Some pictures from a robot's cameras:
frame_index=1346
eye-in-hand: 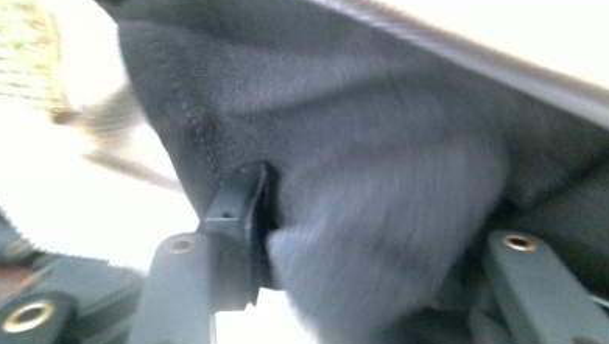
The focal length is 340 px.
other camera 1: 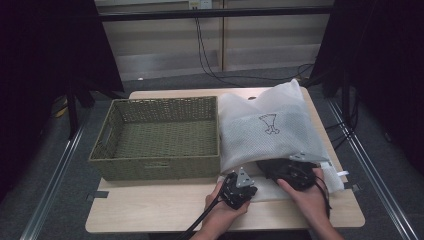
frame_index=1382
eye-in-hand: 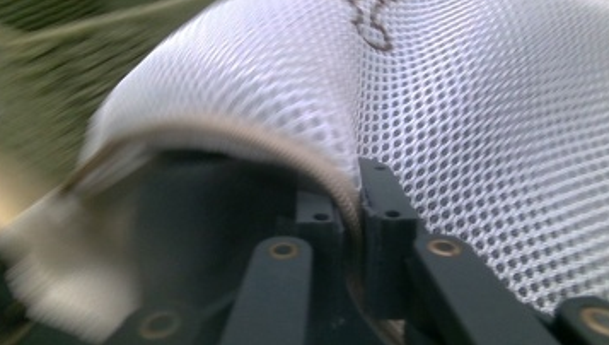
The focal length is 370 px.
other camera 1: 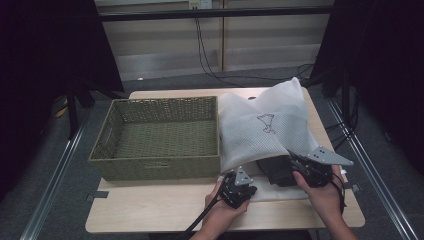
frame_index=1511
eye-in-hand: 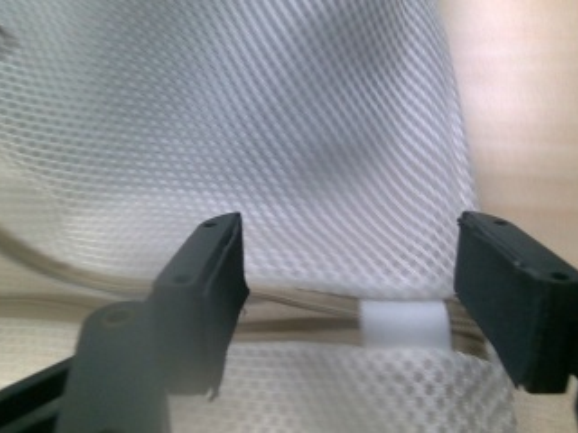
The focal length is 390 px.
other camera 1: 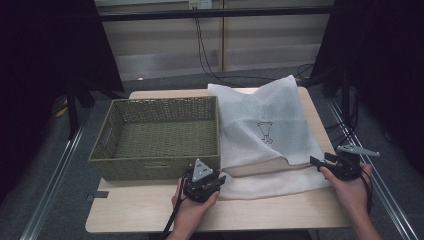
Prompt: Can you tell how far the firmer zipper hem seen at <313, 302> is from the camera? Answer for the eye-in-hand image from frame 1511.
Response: roughly 14.5 centimeters

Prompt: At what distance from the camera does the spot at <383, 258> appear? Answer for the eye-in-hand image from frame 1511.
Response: roughly 14.8 centimeters

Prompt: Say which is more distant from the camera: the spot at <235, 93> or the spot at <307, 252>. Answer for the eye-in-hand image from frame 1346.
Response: the spot at <235, 93>

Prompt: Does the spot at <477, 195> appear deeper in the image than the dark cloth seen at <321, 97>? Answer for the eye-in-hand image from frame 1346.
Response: no

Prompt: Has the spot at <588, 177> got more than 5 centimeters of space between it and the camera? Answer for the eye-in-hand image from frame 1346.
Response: yes

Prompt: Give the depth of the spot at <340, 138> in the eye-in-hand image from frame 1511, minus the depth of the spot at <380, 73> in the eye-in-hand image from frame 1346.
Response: 6.5 centimeters

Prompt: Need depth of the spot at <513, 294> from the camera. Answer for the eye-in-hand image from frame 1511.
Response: roughly 7.7 centimeters

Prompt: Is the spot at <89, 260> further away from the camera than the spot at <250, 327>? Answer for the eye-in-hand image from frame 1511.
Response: yes

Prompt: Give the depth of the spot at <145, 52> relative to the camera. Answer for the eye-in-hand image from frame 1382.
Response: roughly 24.4 centimeters

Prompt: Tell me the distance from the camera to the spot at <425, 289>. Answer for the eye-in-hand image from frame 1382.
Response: roughly 6.4 centimeters

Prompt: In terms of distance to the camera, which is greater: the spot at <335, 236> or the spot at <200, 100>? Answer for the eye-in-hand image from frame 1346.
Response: the spot at <200, 100>

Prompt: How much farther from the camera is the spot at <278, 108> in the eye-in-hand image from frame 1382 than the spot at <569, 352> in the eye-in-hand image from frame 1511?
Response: 2.7 centimeters

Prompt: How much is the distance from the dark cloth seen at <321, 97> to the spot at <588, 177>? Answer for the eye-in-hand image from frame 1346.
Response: roughly 7.5 centimeters

